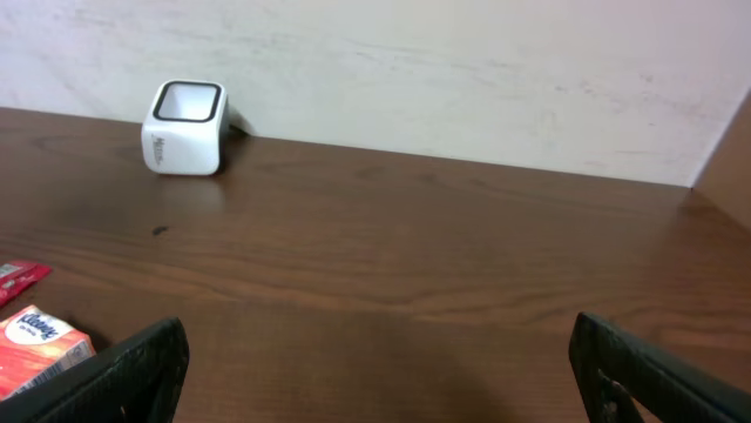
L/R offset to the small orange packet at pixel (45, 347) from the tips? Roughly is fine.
left 8 in

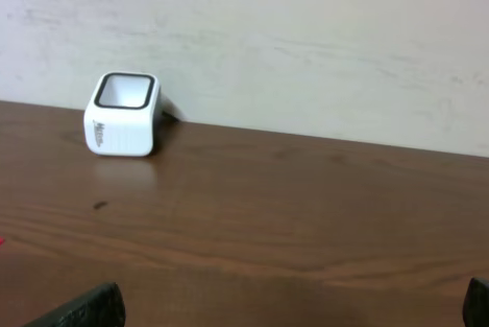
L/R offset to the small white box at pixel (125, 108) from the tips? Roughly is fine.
left 9 in

